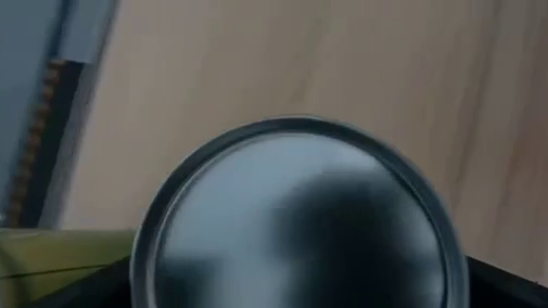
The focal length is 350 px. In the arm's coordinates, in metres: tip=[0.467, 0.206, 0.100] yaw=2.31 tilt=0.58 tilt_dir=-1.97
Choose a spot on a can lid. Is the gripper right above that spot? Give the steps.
Can lid: pixel (300, 274)
Where the gripper would land: (305, 259)
Error right in the picture ~ 0.007 m
Error up in the picture ~ -0.003 m
Picture right, in the arm's axes = (cos(yaw), sin(yaw)) = (cos(2.31), sin(2.31)) = (-0.674, 0.739)
Picture up, in the arm's axes = (-sin(yaw), cos(yaw)) = (-0.739, -0.674)
Move = error right * picture right + error up * picture up = 0.007 * (-0.674, 0.739) + (-0.003) * (-0.739, -0.674) = (-0.003, 0.007) m
Target = tip + move = (0.467, 0.206) + (-0.003, 0.007) = (0.464, 0.213) m
Length of the move = sqrt((-0.003)**2 + 0.007**2) = 0.008 m
Lined up (within 0.02 m)? 0.008 < 0.02, so yes
